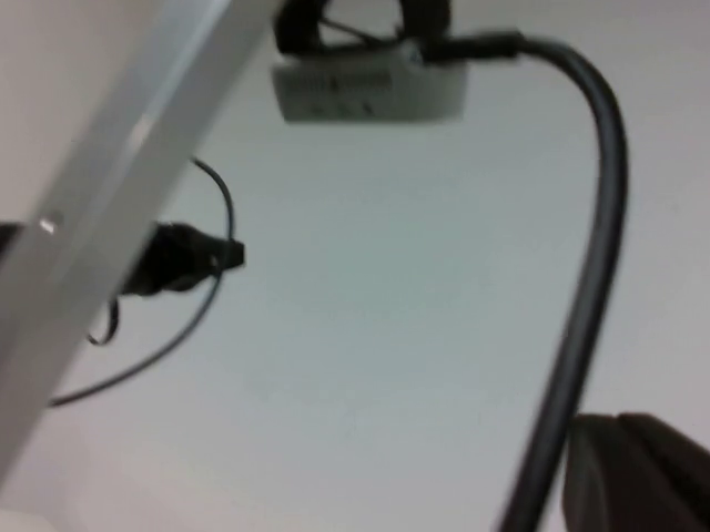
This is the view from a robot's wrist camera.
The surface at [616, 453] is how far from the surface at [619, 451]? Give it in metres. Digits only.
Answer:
0.001
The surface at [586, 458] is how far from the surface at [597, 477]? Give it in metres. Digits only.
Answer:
0.008
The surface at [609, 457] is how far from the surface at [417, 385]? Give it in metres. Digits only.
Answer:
0.689
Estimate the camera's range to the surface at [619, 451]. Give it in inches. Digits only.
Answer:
3.8
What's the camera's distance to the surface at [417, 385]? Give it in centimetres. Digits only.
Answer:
77.7
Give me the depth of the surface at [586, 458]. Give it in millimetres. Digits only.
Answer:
105
